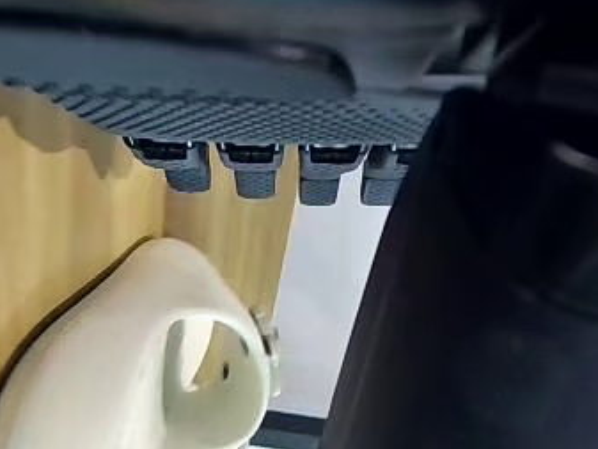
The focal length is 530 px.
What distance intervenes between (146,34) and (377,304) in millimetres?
37

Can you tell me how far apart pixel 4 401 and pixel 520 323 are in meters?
0.141

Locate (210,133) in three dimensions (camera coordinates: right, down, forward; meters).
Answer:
(-0.013, -0.013, 0.081)

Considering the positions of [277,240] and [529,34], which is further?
[277,240]

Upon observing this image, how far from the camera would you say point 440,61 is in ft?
0.173

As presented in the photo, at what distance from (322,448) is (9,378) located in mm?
108

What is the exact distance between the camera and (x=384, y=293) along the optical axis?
6.0cm

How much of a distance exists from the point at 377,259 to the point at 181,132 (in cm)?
3.6

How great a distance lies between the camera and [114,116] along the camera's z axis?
76 mm

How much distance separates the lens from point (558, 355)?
0.142ft

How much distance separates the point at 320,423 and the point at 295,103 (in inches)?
16.78

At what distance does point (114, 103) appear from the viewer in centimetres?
7.0

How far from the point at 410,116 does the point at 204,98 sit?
2.5 cm

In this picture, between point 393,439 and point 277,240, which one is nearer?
point 393,439

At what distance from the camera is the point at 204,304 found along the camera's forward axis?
0.638ft

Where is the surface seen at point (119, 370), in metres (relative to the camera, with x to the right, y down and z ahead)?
(-0.053, 0.043, 0.154)

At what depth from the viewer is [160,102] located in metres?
0.068

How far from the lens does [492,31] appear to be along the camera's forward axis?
49mm

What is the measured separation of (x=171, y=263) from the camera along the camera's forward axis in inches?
7.93

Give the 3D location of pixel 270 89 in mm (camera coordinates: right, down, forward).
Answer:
(-3, -15, 61)
